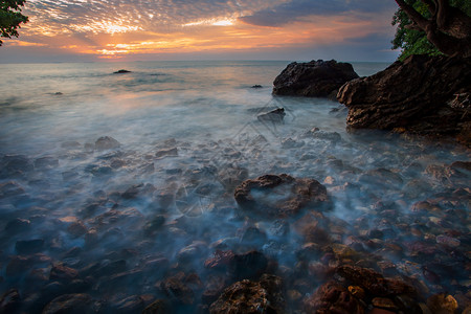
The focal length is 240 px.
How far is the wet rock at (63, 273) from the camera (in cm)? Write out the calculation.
Opposite edges: (50, 270), (77, 276)
Actual size ≈ 34.3 cm
Size in pixels = √((77 − 50)² + (276 − 270)²) = 28 px
Depth = focal length × actual size / size in pixels = 240 × 34.3 / 28 = 294.0 cm
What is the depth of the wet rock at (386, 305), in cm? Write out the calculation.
Opposite edges: (371, 301), (398, 307)
Actual size ≈ 26.9 cm
Size in pixels = √((398 − 371)² + (307 − 301)²) = 28 px
Depth = focal length × actual size / size in pixels = 240 × 26.9 / 28 = 230.6 cm
